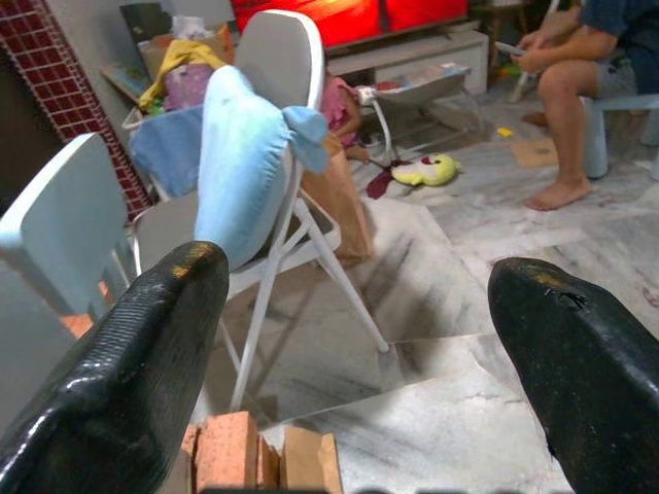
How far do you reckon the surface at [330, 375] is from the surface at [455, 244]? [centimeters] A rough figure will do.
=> 57 centimeters
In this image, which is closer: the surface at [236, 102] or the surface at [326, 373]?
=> the surface at [236, 102]
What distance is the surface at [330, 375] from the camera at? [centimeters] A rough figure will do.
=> 99 centimeters
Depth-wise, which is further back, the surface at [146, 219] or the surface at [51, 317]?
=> the surface at [146, 219]
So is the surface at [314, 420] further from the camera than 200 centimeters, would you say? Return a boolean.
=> false
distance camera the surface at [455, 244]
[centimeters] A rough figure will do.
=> 128 centimeters
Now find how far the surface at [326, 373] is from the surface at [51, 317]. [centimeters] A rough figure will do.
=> 66 centimeters
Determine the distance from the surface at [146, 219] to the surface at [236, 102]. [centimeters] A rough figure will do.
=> 38 centimeters
